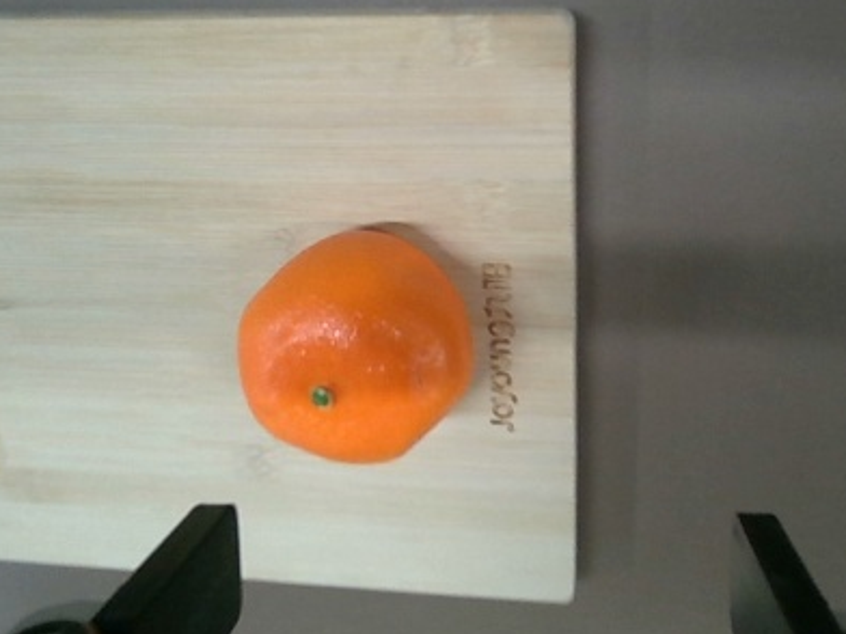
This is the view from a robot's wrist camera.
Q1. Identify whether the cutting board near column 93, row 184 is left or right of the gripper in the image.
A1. left

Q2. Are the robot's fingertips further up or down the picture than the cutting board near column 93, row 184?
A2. In the picture, the robot's fingertips appear further down.

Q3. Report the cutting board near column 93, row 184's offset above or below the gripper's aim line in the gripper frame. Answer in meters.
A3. The gripper should go 0.071 m up.

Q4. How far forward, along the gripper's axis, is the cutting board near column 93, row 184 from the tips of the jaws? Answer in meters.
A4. About 0.140 m along the axis.

